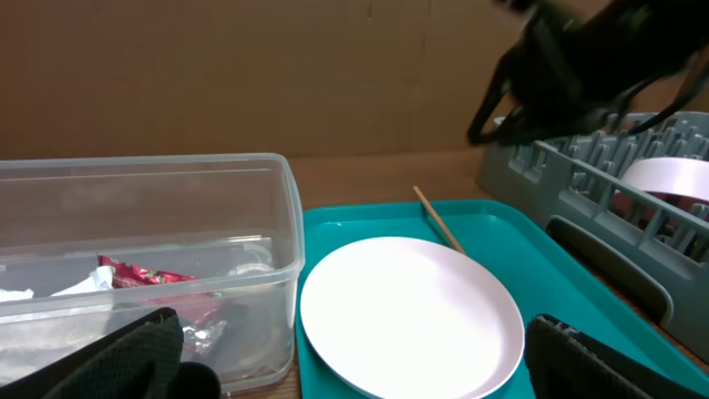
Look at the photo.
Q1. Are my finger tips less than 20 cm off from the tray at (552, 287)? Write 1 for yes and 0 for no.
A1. 0

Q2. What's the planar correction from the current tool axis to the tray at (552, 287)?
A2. 20.2 cm right; 16.9 cm down

